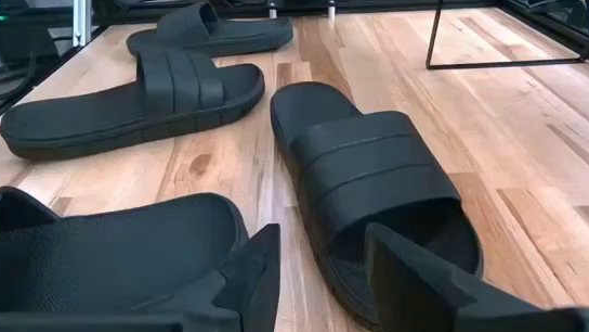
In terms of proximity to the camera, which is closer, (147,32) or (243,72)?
(243,72)

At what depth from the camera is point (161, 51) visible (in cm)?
36.1

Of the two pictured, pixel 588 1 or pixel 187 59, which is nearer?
pixel 187 59

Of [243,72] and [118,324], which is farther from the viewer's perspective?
[243,72]

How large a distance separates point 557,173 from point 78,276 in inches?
14.06

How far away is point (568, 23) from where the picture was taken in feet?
1.724

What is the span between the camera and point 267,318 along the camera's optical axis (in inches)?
3.16

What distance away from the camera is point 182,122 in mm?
343

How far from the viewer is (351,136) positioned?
0.225 metres

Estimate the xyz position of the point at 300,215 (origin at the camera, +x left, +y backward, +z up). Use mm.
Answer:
(-4, -262, -37)

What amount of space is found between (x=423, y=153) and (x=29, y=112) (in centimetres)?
35.7

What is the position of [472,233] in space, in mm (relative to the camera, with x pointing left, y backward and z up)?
(-109, -214, -42)

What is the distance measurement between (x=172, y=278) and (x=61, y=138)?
0.208m

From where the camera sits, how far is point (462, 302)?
2.37 inches

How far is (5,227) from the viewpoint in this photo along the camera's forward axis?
210mm

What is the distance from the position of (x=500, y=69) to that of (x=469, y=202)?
0.266 m

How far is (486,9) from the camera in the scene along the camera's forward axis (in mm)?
649

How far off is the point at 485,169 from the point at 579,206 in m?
0.069

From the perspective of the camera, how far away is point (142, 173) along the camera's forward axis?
309mm

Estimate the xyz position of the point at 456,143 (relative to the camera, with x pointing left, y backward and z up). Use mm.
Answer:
(-150, -327, 20)

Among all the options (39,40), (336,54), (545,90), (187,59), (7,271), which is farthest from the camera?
(39,40)

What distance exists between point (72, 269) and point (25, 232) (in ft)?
0.152

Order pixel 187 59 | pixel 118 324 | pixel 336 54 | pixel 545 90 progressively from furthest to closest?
pixel 336 54, pixel 545 90, pixel 187 59, pixel 118 324
